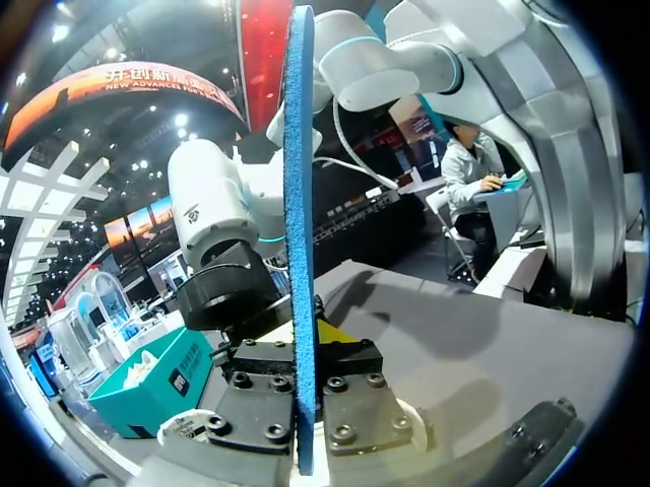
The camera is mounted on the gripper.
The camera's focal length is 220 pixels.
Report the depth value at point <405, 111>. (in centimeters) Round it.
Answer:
366cm
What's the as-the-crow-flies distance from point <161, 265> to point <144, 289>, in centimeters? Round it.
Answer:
84cm
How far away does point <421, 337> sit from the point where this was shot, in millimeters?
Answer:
295mm
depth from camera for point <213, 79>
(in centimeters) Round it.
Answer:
315cm
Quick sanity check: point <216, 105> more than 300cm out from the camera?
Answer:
yes
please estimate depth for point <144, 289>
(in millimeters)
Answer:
4074mm
